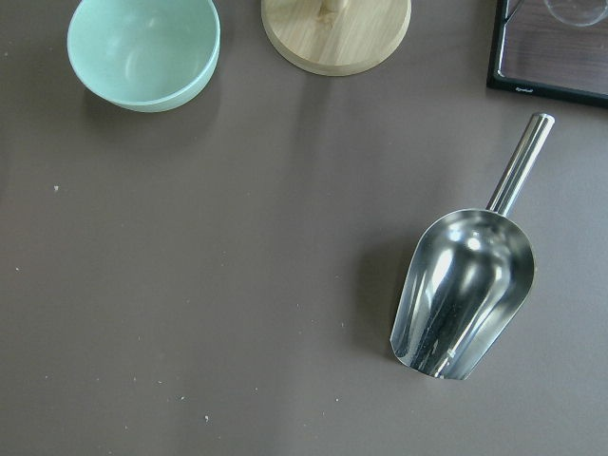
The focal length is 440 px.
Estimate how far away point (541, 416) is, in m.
0.375
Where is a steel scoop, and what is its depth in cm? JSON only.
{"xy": [469, 277], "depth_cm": 37.8}
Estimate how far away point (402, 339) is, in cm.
37.1
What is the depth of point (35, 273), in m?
0.404
